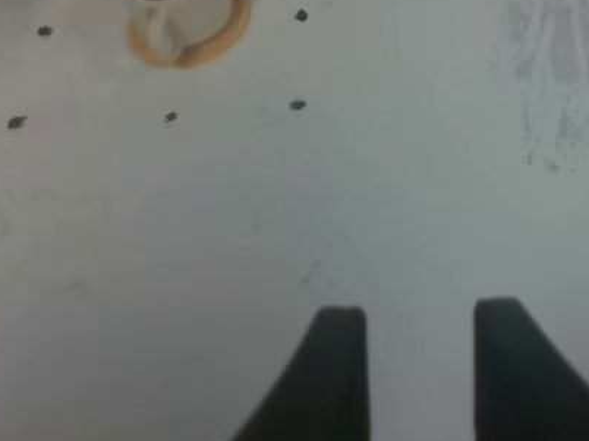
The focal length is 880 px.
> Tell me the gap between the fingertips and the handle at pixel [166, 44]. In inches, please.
16.0 in
